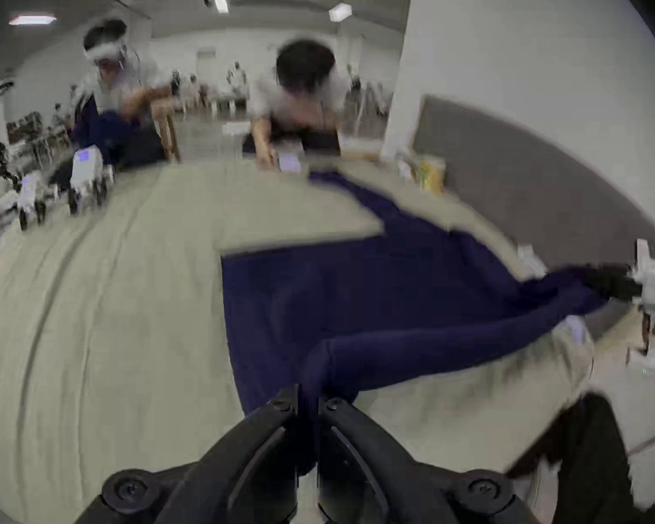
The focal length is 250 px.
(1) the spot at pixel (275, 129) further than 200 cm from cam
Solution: No.
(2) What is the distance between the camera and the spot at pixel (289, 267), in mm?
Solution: Approx. 378 mm.
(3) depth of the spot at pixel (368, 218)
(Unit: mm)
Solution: Approx. 604 mm.
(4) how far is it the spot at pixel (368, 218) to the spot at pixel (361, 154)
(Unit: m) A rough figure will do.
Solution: Approx. 2.51 m.
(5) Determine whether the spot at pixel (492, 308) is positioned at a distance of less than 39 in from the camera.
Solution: Yes.
